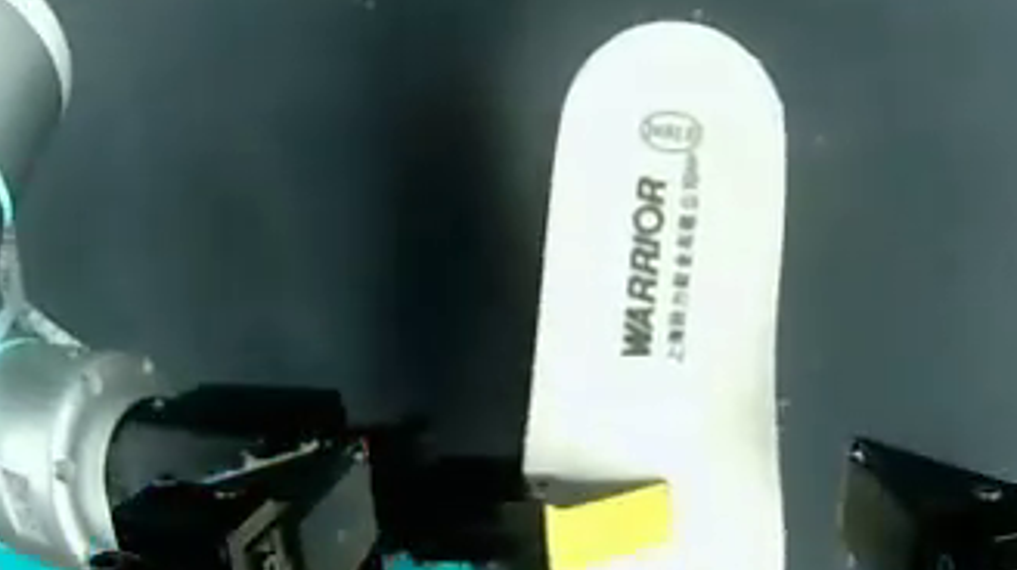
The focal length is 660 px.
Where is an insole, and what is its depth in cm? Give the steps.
Position in the image: (665, 302)
Opposite edges: (531, 381), (776, 381)
Size in the image = 776 - 531 = 245 px
Real size ≈ 7.1 cm
Distance = focal length × real size / size in the image = 660 × 7.1 / 245 = 19.1 cm
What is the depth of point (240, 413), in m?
0.18
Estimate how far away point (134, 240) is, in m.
0.38
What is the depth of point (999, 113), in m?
0.32
